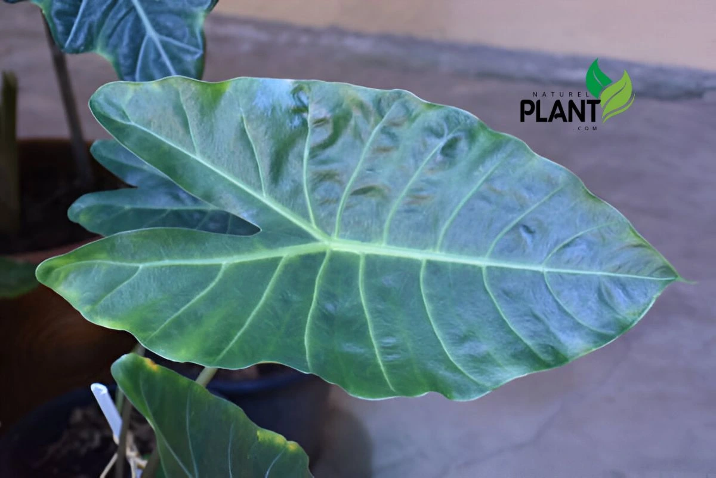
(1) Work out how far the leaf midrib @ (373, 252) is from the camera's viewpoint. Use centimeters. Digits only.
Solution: 48.9
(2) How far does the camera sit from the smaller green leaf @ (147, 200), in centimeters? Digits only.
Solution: 56.2
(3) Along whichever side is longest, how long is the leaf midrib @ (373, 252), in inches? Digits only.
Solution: 13.2
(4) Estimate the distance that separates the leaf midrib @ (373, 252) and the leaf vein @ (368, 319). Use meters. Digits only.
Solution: 0.038
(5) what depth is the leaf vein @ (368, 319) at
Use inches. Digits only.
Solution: 18.7
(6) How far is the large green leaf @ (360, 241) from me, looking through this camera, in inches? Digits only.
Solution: 19.4
